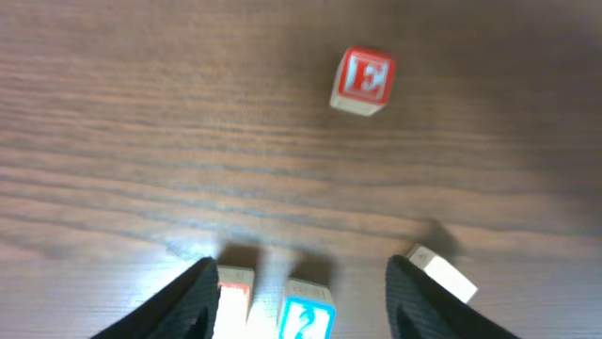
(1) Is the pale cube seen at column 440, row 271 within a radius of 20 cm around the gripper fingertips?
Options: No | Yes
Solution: Yes
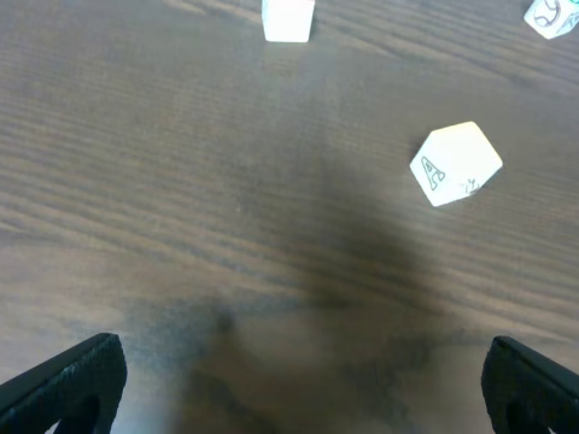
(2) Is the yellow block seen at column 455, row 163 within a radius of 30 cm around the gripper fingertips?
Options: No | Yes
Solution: Yes
